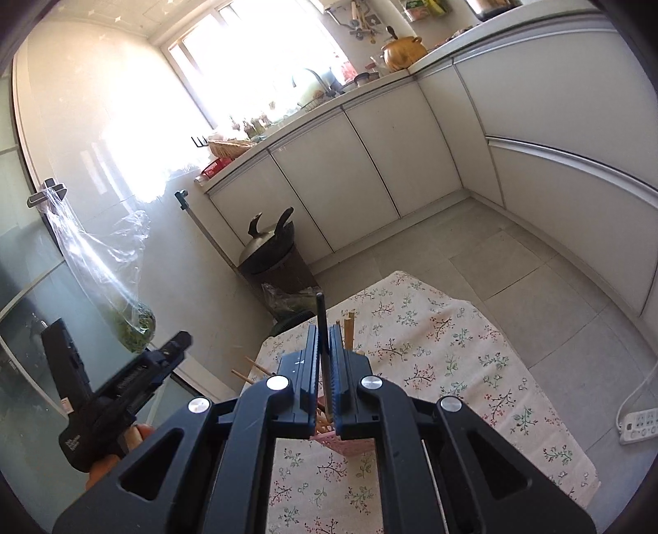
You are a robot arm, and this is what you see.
<question>When you look at this photo, can you tell me which of the two, the pink basket near (350, 445) or pixel (185, 145), is positioned farther away from the camera that took it?</question>
<answer>Pixel (185, 145)</answer>
<question>Now find how far the pink basket near (350, 445) is from pixel (207, 129). [inches]</question>
<answer>77.5 inches</answer>
<question>What distance separates pixel (317, 126) from the camera in inches?</question>
<answer>40.5 inches</answer>
<question>How far into the scene is pixel (304, 57), counting from the camera in inches?</question>
<answer>49.6 inches</answer>
